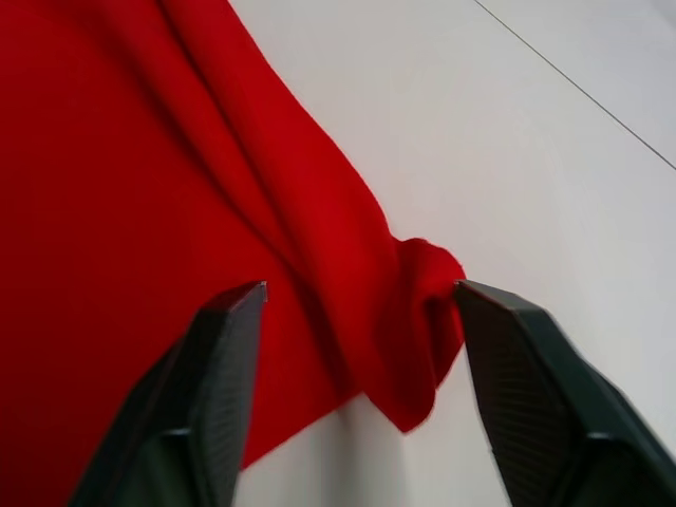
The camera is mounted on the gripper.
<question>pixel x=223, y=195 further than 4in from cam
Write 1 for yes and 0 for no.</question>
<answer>1</answer>
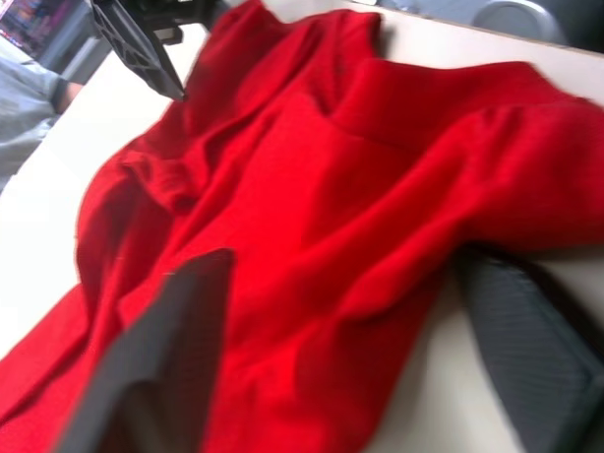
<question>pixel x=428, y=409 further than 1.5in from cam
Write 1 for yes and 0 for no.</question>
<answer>1</answer>
